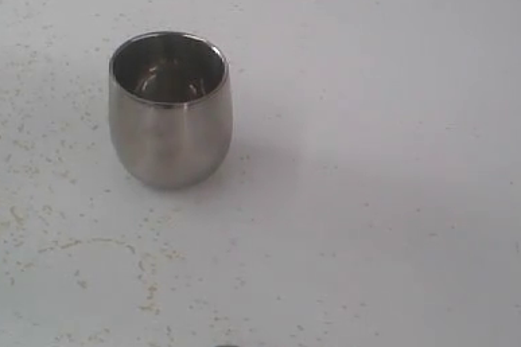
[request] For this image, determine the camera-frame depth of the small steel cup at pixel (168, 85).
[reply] 40.6 cm
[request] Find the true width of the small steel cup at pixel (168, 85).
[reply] 6.9 cm
